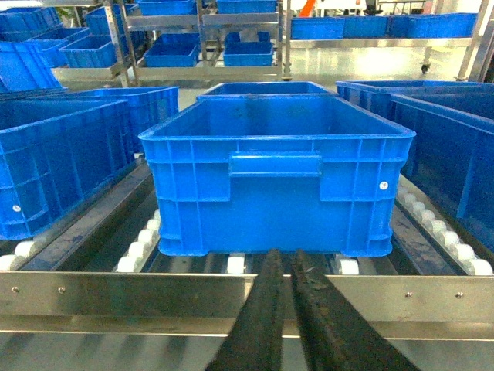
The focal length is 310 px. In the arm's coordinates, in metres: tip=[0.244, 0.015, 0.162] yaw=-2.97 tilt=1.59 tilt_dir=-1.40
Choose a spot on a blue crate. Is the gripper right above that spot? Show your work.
Blue crate: pixel (245, 169)
Going straight down, the gripper lands at: (280, 262)
Error right in the picture ≈ -0.021 m
Error up in the picture ≈ 0.237 m
Picture right, in the arm's axes = (cos(yaw), sin(yaw)) = (cos(-2.97), sin(-2.97)) = (-0.985, -0.171)
Picture up, in the arm's axes = (-sin(yaw), cos(yaw)) = (0.171, -0.985)
Move = error right * picture right + error up * picture up = -0.021 * (-0.985, -0.171) + 0.237 * (0.171, -0.985) = (0.061, -0.230) m
New position = tip + move = (0.244, 0.015) + (0.061, -0.230) = (0.305, -0.215) m
Distance to move = sqrt(0.061^2 + (-0.230)^2) = 0.238 m
Lined up (within 0.02 m)? 0.238 >= 0.02, so no
